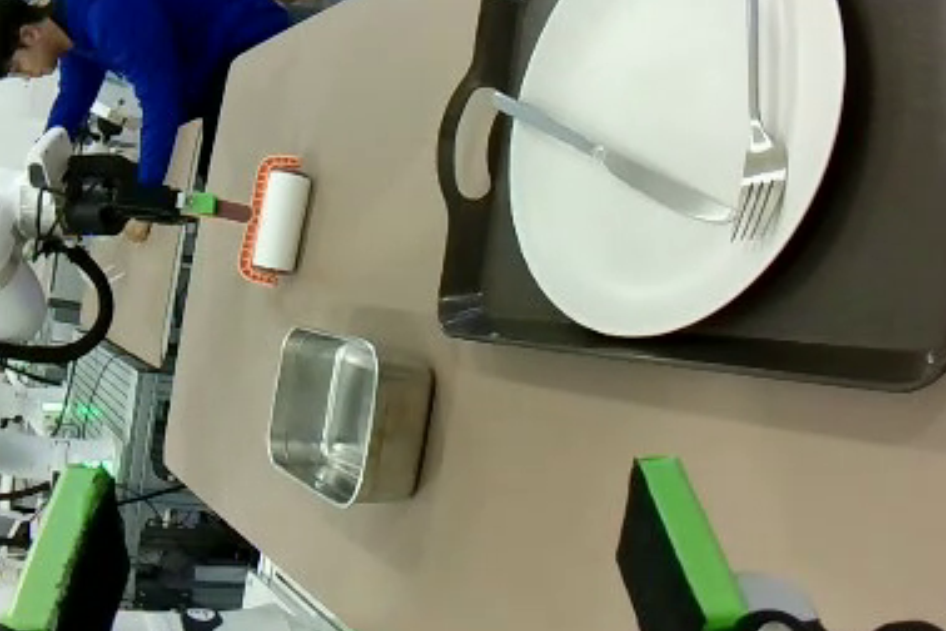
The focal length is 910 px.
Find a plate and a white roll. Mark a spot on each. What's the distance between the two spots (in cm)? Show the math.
Plate: pixel (634, 63), depth ≈ 53.4 cm
White roll: pixel (279, 229), depth ≈ 94.1 cm
Difference across the image ≈ 28.1 cm
Depth difference = 94.1 − 53.4 = 40.7 cm
Straight-line distance = √(difference across the image² + depth difference²) = √(28.1² + 40.7²) = 49.5 cm
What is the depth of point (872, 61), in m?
0.39
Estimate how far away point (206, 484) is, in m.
1.07
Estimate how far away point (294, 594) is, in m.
1.12
